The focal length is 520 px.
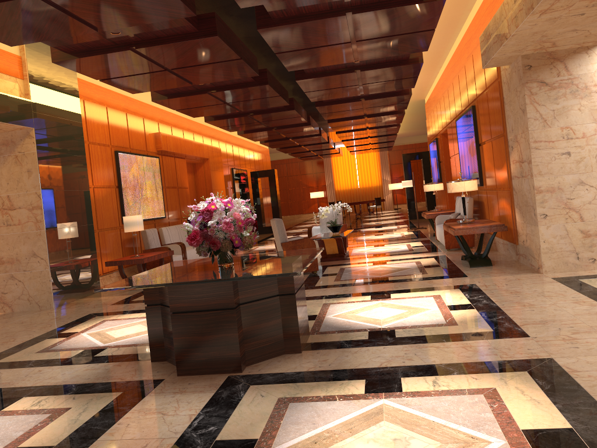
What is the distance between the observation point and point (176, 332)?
397 centimetres

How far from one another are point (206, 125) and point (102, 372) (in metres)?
12.5

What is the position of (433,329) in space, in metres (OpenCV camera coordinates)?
(1.18, 1.10, 4.51)

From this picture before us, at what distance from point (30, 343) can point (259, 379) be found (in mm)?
3273

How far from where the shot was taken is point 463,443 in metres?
2.51

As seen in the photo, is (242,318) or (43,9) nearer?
(242,318)

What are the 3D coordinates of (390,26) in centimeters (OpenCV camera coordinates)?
(116, -221, 647)

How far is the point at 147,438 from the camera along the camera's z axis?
2942 millimetres

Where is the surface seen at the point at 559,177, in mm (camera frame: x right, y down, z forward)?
(3227, -317, 6375)

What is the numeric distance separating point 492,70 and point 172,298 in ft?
19.7

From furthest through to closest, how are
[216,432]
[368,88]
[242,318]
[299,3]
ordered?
[368,88] > [299,3] > [242,318] > [216,432]

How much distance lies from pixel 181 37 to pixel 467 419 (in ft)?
17.1

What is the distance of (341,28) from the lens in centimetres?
636

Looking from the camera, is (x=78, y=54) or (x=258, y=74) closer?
(x=78, y=54)

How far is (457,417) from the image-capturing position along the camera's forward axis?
279 cm

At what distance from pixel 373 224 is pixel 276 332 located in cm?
1495

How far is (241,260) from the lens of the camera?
4.84 meters

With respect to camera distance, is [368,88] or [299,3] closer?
[299,3]

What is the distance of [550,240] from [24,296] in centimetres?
750

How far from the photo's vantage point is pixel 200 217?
4.32 metres

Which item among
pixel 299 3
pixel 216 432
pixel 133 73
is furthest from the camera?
pixel 133 73

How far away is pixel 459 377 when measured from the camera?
132 inches

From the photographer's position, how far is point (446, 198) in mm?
14574
